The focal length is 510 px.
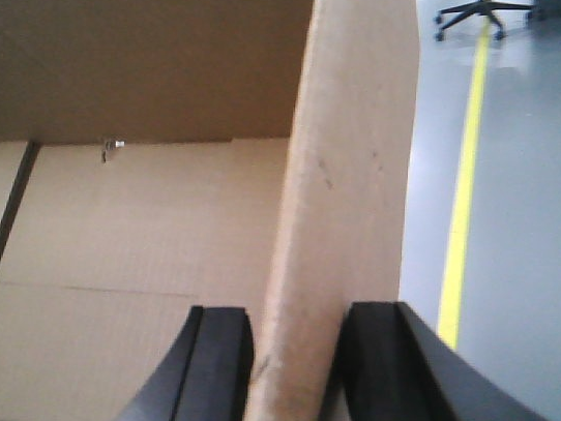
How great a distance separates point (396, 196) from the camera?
23.1 centimetres

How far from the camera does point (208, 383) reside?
0.087m

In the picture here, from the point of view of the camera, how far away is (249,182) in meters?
0.370

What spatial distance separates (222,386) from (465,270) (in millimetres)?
1653

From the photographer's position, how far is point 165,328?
13.46 inches

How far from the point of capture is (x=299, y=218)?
0.107 m

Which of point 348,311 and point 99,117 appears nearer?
point 348,311

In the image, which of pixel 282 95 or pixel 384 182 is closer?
pixel 384 182

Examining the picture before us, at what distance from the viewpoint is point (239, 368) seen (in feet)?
0.301

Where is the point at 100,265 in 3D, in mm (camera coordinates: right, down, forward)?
(-130, 40, 379)

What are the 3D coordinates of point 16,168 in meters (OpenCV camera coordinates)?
(-0.222, -0.036, 0.439)

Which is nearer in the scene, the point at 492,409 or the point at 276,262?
the point at 492,409

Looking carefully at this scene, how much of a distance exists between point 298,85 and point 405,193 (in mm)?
102

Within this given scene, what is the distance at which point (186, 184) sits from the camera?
38.8cm

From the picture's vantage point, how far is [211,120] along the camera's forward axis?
0.365 meters

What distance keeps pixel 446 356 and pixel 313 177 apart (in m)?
0.047

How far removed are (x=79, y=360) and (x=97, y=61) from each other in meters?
0.199
